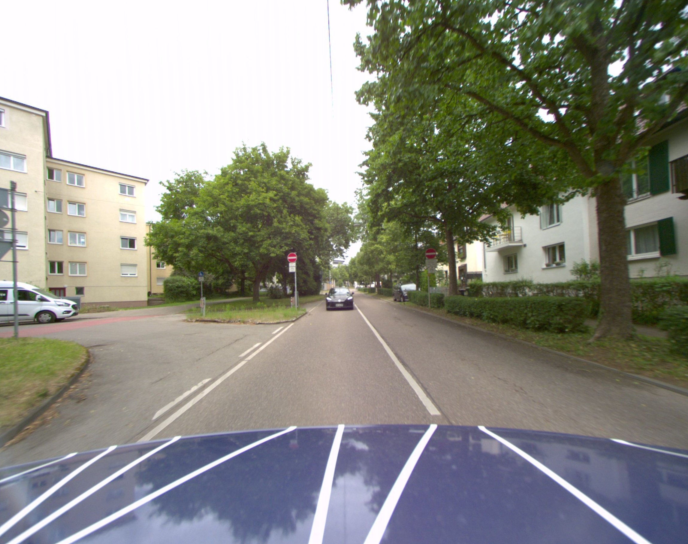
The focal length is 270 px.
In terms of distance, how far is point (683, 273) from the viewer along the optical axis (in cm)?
973

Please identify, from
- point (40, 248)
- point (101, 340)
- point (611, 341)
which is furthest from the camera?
point (40, 248)

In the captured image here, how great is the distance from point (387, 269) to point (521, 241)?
14996 millimetres

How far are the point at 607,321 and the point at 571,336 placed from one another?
87cm

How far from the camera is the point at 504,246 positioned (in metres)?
18.8

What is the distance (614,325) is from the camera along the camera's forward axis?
5233mm

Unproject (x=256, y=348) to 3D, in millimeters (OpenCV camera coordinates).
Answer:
(-2530, 2200, 7719)

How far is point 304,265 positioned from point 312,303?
835 cm

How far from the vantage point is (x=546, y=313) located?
21.8 ft

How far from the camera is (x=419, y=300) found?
1730 centimetres

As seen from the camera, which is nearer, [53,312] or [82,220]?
[53,312]

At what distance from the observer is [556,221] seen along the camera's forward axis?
1558cm

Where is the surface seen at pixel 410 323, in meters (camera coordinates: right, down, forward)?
(2.74, 2.15, 11.21)

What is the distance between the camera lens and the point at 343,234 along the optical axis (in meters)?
42.8

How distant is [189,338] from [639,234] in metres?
18.5

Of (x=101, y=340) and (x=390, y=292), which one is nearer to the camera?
(x=101, y=340)

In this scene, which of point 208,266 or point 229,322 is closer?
point 229,322

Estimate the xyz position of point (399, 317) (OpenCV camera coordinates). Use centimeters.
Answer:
(275, 226, 1345)

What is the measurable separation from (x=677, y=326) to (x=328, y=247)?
34441mm

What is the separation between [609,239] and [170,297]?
36835 millimetres

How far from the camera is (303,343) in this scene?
26.3 ft

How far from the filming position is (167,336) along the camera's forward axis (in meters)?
10.2

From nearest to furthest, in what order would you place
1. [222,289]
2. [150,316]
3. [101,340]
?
[101,340] < [150,316] < [222,289]
